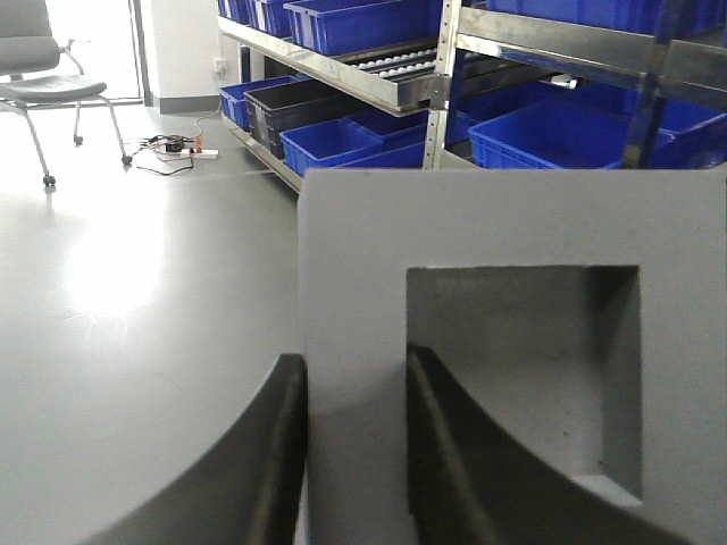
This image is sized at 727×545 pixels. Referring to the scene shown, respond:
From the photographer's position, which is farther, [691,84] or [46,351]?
[46,351]

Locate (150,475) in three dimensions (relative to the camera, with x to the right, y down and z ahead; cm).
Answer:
(-46.2, 52.5, 130.5)

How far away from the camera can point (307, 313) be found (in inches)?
4.39

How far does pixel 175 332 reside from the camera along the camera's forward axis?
1.790 metres

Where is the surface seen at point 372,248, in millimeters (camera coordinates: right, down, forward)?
(4, 0, 113)

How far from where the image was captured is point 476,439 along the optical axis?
0.084 meters

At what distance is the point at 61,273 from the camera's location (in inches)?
81.52

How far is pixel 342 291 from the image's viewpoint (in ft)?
0.369

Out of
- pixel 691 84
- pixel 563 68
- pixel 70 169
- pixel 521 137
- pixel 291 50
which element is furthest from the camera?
pixel 70 169

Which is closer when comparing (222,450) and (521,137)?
(222,450)

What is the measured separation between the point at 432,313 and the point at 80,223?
2.584 meters

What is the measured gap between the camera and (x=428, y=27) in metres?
2.151

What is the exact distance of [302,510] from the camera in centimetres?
11.6

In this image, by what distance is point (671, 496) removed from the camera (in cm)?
12.0

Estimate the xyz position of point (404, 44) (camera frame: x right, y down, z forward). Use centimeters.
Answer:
(20.1, -75.5, 209.1)

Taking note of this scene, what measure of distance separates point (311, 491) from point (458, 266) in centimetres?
5.4

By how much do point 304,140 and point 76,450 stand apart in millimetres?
1614

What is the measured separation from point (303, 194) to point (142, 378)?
5.373ft

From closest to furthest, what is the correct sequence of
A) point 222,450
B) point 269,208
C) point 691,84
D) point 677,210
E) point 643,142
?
point 222,450 < point 677,210 < point 691,84 < point 643,142 < point 269,208

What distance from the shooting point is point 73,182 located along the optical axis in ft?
9.196

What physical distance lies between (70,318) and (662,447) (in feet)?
6.484

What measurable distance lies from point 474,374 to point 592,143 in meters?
1.658

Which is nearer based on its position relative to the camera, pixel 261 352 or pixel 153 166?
pixel 261 352
